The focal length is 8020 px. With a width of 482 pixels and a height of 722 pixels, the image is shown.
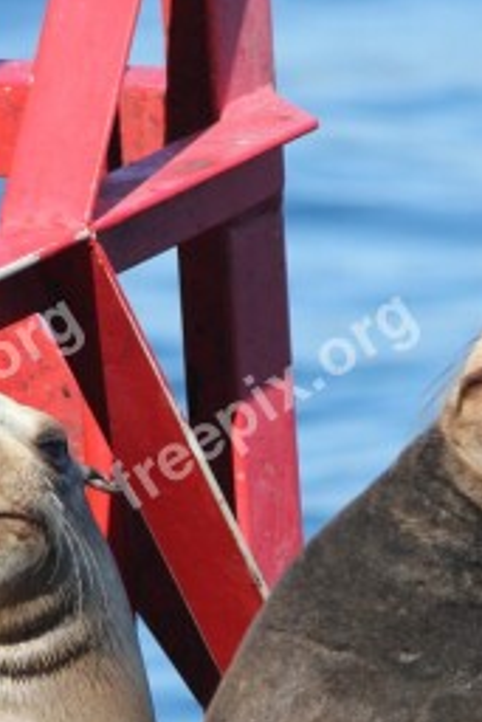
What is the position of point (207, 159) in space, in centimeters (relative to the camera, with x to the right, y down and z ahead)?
(-5, -29, 1163)

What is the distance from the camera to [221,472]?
12.3m

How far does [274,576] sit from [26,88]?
3.03ft

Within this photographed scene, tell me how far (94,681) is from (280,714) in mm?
254

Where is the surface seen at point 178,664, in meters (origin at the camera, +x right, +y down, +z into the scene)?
(-0.09, 0.46, 12.21)

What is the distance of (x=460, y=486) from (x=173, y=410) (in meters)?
0.68

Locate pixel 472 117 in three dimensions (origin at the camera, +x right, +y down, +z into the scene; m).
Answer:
(1.08, -1.14, 37.64)

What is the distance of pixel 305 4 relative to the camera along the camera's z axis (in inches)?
1547

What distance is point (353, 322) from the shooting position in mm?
31364

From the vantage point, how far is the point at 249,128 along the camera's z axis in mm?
11907

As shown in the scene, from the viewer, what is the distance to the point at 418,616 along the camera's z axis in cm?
1061

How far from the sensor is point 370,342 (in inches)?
1278

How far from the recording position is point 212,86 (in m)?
12.1

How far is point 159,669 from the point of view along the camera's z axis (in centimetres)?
2612

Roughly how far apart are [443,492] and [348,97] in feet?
87.0

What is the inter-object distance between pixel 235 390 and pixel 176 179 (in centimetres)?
84

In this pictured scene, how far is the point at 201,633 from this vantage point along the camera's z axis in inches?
458

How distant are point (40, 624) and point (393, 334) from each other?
73.6 ft
